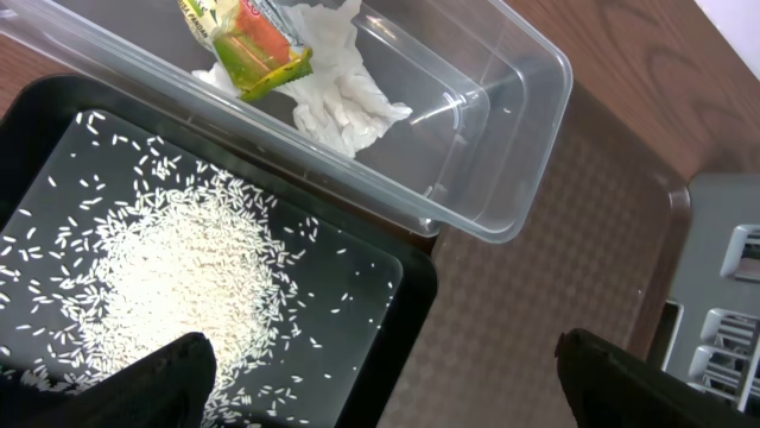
to point at the black tray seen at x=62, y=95 how must the gripper move in left right and up down
(Unit: cm) Round it. Format: JSON Use signs: + is right and up.
=> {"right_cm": -19, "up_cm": 4}
Tell me the end-effector-frame translation to the snack wrapper. (Unit: cm) Round it. Format: JSON Positive means right and up and forward.
=> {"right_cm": -8, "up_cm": 7, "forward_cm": 17}
